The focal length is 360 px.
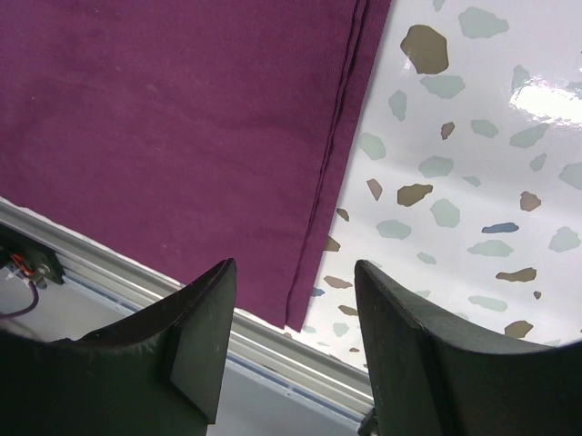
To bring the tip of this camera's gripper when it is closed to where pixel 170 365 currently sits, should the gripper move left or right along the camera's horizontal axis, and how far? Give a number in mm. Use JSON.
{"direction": "left", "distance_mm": 25}

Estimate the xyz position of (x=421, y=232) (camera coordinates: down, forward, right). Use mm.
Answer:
(5, 200, 69)

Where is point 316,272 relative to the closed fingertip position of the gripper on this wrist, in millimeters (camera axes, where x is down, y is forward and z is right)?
(17, 107, 15)

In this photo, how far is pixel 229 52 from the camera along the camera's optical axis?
174 millimetres

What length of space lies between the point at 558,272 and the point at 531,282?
0.046 ft

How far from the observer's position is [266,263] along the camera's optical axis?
27.1 cm

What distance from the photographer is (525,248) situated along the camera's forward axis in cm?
18.1

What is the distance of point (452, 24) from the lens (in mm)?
133

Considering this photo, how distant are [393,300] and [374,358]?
26 millimetres

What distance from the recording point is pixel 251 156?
0.211 meters

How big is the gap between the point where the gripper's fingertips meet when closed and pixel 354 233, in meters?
0.081

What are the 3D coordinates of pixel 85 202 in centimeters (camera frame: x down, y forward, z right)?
(-2.0, 32.0, -19.2)

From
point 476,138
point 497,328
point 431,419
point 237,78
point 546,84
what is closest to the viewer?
point 431,419

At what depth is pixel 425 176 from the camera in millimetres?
178

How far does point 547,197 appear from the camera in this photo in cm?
16.0

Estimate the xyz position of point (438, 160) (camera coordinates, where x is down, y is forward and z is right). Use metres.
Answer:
(-0.030, 0.169, 0.067)

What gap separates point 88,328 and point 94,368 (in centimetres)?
63.2

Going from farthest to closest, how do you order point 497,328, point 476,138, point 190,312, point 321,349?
point 321,349 > point 497,328 > point 476,138 > point 190,312

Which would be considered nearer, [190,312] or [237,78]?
[190,312]

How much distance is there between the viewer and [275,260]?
0.263 metres

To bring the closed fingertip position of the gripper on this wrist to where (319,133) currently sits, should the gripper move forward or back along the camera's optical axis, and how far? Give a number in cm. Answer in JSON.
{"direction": "forward", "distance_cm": 3.3}

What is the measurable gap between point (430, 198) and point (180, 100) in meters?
0.149

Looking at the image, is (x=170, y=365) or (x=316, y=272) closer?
(x=170, y=365)

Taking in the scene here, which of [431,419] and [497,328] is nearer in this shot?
[431,419]

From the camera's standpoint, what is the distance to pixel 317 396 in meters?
0.393

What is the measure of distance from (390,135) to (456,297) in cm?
11.4

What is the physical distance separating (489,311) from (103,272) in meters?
0.397
